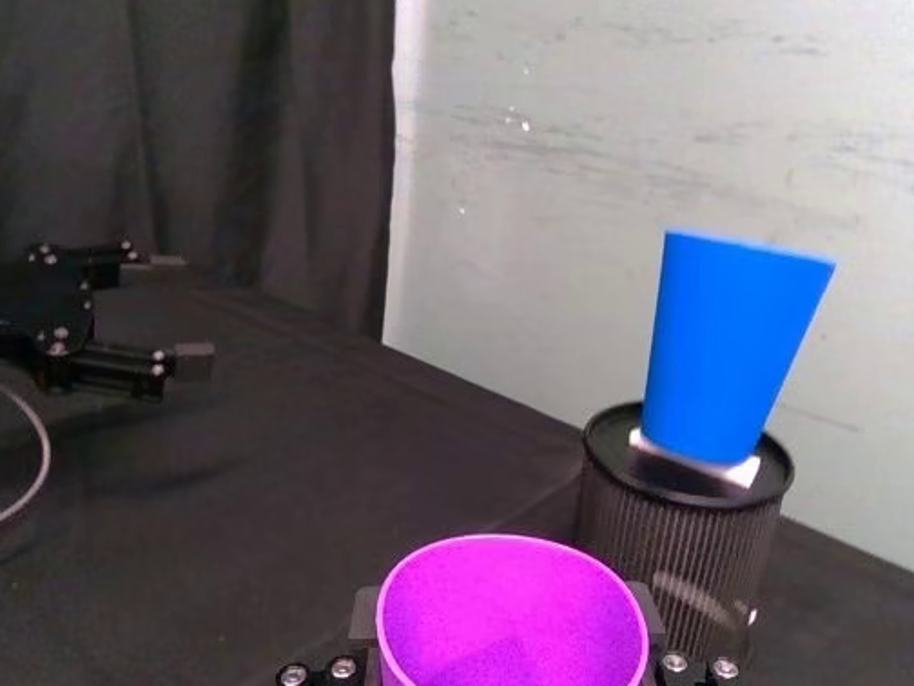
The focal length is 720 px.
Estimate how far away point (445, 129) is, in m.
0.915
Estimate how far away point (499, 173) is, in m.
0.876
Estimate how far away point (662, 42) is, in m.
0.706
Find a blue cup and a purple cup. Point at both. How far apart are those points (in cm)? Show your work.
Blue cup: pixel (737, 305), depth ≈ 25.1 cm
Purple cup: pixel (512, 637), depth ≈ 16.7 cm
Offset in the image plane ≈ 12.3 cm
Depth offset = 25.1 − 16.7 = 8.4 cm
Distance = √(offset in the image plane² + depth offset²) = √(12.3² + 8.4²) = 14.9 cm
